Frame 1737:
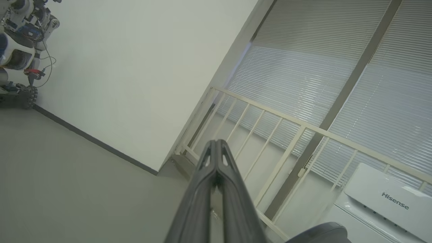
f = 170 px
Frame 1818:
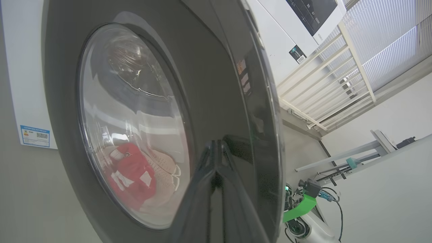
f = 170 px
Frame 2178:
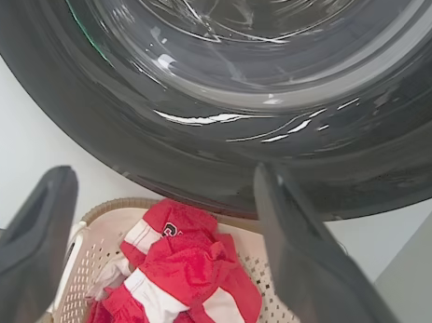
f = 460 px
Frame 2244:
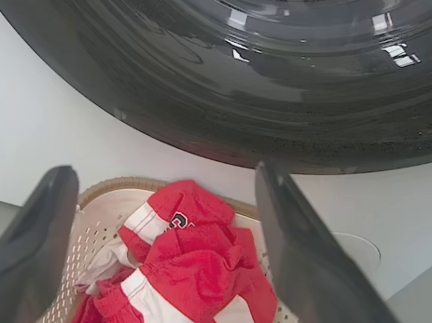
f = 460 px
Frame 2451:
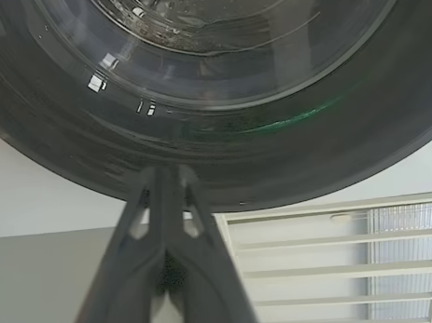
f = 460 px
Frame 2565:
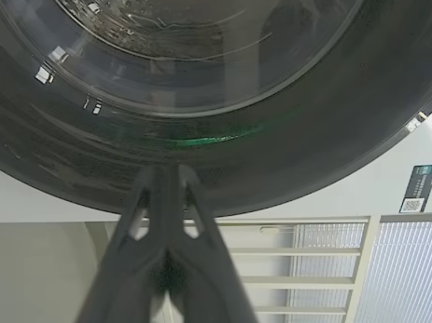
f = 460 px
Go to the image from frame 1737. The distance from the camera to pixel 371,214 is 15.7 inches.
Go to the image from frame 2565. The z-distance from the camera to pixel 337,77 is 15.2 inches.
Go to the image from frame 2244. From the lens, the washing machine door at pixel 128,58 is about 13.3 inches away.
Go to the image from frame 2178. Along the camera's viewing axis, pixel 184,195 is 18.5 inches out.
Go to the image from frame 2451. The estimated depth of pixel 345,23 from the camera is 14.9 inches.
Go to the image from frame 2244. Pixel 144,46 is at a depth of 13.2 inches.
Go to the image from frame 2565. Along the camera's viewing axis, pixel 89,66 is 16.0 inches out.
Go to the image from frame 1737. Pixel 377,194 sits 15.7 inches from the camera.
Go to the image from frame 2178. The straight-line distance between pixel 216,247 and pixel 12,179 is 11.3 inches.
